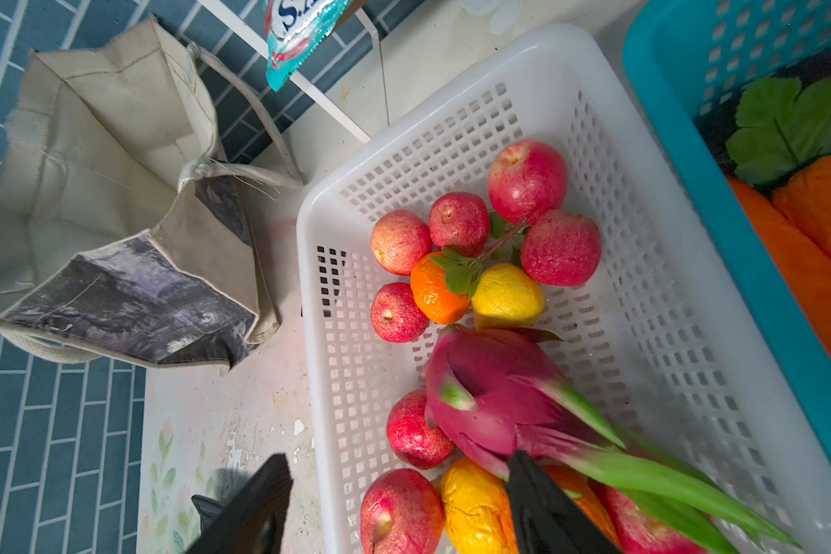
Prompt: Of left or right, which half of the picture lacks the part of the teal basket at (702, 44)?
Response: left

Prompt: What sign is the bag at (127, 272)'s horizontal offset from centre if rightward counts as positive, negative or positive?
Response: negative

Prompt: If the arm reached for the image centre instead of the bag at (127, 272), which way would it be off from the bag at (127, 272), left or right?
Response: right

